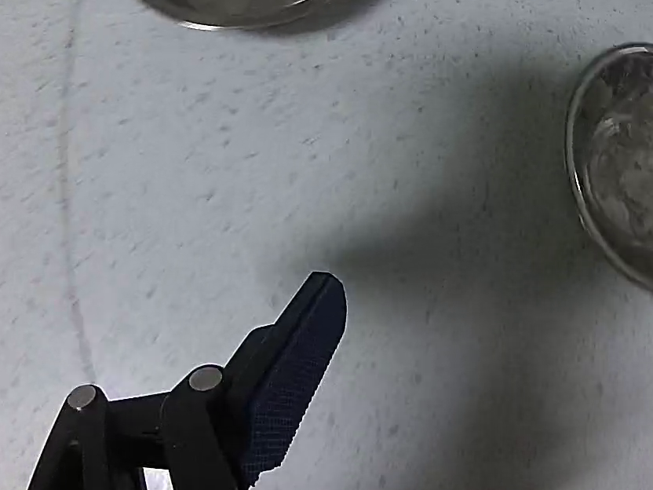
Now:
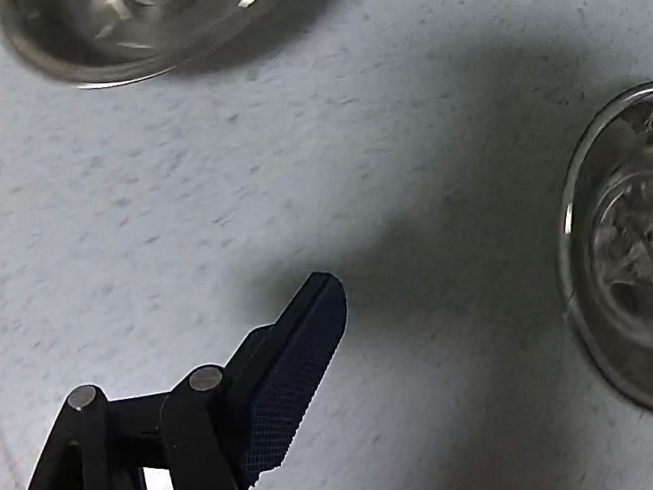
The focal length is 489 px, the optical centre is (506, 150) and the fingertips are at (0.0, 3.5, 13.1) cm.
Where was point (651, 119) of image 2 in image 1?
[625, 75]
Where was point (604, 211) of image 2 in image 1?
[598, 144]
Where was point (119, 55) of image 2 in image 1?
[217, 16]
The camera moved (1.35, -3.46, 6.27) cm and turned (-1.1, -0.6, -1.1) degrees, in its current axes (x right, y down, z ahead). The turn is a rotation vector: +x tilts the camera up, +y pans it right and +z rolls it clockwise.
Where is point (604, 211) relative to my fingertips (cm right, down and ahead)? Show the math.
Match in image 1: (598, 144)
Lens distortion: small
With the camera's turn undone = (598, 144) rotated by (1.1, 0.6, 1.1) degrees = (604, 136)
Disparity in y = 136 − 211 = -75 px
Pixels from centre = 136 − 150 = -14 px
Depth = (focal length × move down − pixels from centre × move ahead) ÷ disparity = (489 × (-3.46) − (-14) × 6.27) ÷ (-75) = (-1691.94 − (-87.78)) ÷ (-75) = -1604.16 ÷ (-75) = 21.4 cm
Right of the camera = (x − centre x) × depth ÷ focal length = (604 − 506) × 21.4 ÷ 489 = 4.3 cm
Down from the camera = (y − centre y) × depth ÷ focal length = (211 − 150) × 21.4 ÷ 489 = 2.7 cm
Offset = (right, down, depth) − fingertips = (4.3, 2.7, 21.4) − (0.0, 3.5, 13.1) = (4.3, -0.8, 8.3) cm
Between the fingers? no
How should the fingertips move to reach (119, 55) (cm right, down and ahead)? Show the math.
Match in image 1: (217, 16)
Lens distortion: too large to triangulate
Depth ≈ 13.5 cm
Right of the camera ≈ -14.2 cm
Down from the camera ≈ -3.5 cm
Offset = (right, down, depth) − fingertips = (-14.2, -3.5, 13.5) − (0.0, 3.5, 13.1) = (-14.2, -7.0, 0.4) cm
Between the fingers? no
